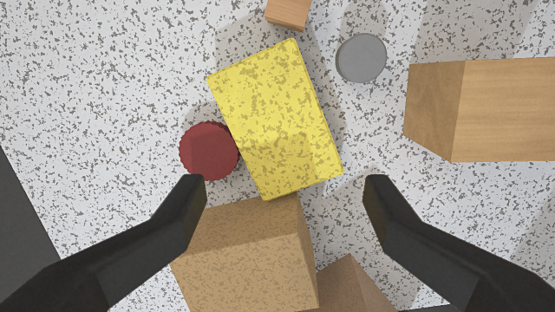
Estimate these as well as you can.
> At what distance from the camera does the cap at pixel (209, 150) appear? In centimeters, please.
23.3 cm
> So how far away from us is the cylinder at pixel (361, 58) in this picture? In centimeters, please.
19.7 cm
> distance from the spot at (505, 159) to the spot at (92, 159)? In centimeters, please.
31.7 cm
> At what distance from the camera does the box at pixel (250, 258) appear? In centimeters, please.
19.0 cm
> How far away does the sponge at pixel (277, 120) sit from the point where this was shot? In centimeters, please.
20.8 cm
> Need the farther of the spot at (505, 159) and the spot at (349, 15) from the camera.
The spot at (349, 15)
> Tell me whether the spot at (538, 23) is closer to the camera than the spot at (80, 192). (Y/N)
Y
